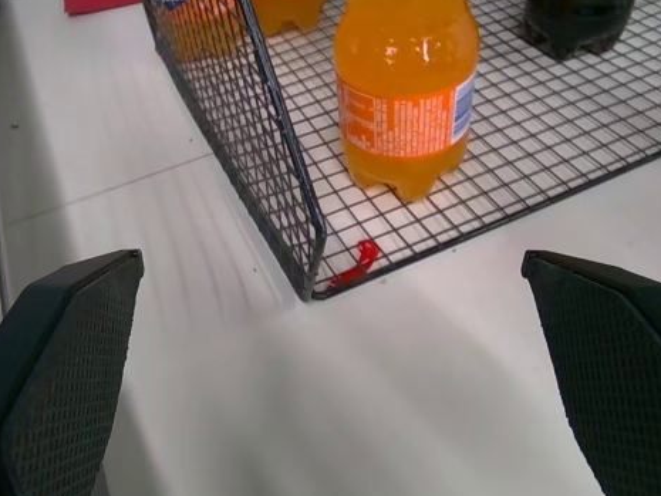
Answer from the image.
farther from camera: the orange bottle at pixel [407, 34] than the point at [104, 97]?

no

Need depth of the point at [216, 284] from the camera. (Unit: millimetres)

Around 263 mm.

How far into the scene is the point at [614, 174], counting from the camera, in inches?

Estimated at 11.7 in.

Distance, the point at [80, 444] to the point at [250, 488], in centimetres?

14.6 cm or so.

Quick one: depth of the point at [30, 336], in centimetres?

Looks like 6.4 cm.

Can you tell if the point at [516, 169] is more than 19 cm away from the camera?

yes

